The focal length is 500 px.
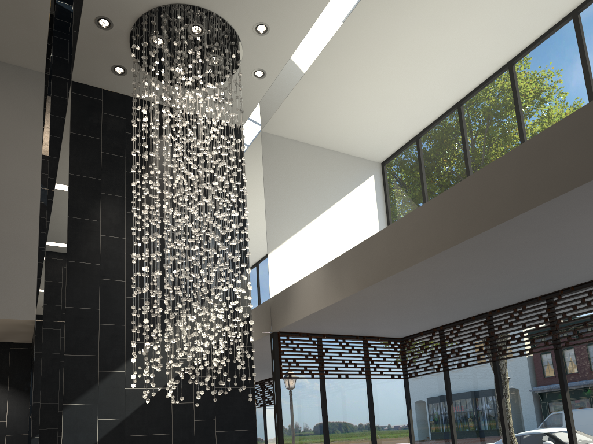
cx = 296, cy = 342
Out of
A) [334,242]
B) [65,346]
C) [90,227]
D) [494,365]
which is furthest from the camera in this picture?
[334,242]

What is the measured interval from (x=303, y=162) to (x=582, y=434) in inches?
214

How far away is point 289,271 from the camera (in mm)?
7322

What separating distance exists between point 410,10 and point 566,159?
343cm

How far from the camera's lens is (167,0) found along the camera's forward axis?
17.2 ft

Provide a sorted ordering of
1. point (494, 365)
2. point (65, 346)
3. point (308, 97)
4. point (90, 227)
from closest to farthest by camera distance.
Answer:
point (65, 346)
point (90, 227)
point (494, 365)
point (308, 97)

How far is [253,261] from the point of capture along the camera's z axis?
7.06 metres

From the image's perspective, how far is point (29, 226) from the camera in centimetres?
572

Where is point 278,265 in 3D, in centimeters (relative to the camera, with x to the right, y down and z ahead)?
(-26, -111, 725)

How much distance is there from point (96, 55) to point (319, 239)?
374cm

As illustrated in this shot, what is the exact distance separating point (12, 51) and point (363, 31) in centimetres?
408

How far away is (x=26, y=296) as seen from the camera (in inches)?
219

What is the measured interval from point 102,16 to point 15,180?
80.4 inches

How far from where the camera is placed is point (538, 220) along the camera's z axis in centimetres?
368

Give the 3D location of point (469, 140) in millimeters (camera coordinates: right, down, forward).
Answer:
(2423, -2822, 6999)

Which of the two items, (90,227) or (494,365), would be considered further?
(494,365)

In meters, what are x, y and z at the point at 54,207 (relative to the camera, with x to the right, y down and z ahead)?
(-2.85, -1.58, 5.89)

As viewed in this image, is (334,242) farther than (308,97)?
Yes

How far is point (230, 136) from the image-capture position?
5.56 m

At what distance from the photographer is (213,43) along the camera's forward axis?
5849 mm

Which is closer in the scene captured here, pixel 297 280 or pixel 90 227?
pixel 90 227

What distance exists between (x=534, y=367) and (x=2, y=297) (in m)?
6.14

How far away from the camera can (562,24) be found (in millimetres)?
5827
